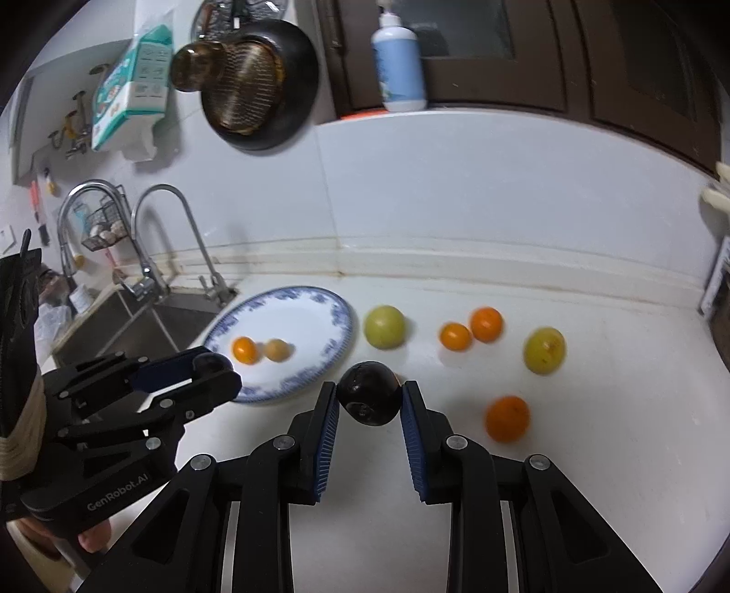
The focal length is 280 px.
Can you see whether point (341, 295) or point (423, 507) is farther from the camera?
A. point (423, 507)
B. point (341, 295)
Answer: B
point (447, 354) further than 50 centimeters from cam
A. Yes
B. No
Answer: B
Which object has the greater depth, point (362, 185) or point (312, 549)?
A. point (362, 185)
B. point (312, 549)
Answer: A
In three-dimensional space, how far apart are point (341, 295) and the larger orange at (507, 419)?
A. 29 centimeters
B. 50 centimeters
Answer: A
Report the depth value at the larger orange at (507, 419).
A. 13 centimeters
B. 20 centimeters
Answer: B
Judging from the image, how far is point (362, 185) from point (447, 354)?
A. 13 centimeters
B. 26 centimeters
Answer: B
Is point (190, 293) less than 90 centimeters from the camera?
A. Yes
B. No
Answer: A
